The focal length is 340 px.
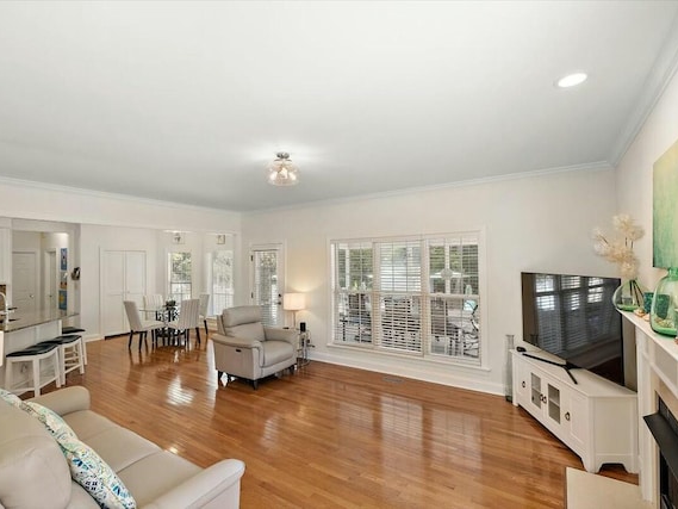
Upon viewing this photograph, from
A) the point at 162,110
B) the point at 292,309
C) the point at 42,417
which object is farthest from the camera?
the point at 292,309

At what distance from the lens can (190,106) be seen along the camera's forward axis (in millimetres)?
2173

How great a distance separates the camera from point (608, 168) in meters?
3.38

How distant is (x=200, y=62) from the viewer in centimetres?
171

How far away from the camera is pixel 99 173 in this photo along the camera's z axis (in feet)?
12.1

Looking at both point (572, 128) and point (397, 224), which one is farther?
point (397, 224)

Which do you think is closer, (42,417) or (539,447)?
(42,417)

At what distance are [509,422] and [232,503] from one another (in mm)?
2694

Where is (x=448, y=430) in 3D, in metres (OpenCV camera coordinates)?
(1.03, 1.64, 3.10)

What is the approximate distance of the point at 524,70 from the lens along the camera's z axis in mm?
1750

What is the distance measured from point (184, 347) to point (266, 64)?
6098 mm

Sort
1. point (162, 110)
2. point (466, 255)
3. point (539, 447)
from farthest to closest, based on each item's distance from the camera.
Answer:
point (466, 255) → point (539, 447) → point (162, 110)

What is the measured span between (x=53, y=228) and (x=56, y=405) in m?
5.59

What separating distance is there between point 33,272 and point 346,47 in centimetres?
886

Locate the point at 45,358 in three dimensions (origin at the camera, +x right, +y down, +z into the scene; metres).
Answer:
(-3.76, 1.33, 4.44)

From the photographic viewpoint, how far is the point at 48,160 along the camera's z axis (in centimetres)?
324

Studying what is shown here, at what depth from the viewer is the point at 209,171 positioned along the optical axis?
3.62 meters

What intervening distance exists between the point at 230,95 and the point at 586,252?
3700mm

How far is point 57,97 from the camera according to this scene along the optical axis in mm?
2072

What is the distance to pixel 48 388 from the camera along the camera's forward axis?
14.6 ft

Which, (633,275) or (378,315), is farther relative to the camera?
(378,315)

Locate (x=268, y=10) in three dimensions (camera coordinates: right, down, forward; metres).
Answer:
(-0.28, -0.98, 1.35)

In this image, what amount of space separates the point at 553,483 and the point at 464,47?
287 cm
